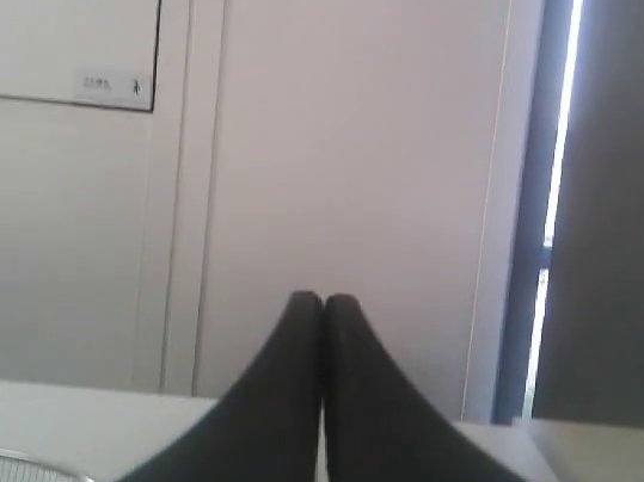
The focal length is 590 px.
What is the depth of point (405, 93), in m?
1.081
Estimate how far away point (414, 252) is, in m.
1.082
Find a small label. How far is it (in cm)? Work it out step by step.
Pixel: (105, 87)
Edges: (74, 84), (151, 92)
Apparent size = sqrt((151 - 74)^2 + (92 - 84)^2) = 77 px
Real size ≈ 14.5 cm
Distance = focal length * real size / apparent size = 590 * 14.5 / 77 = 111.1 cm
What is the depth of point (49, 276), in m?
1.109
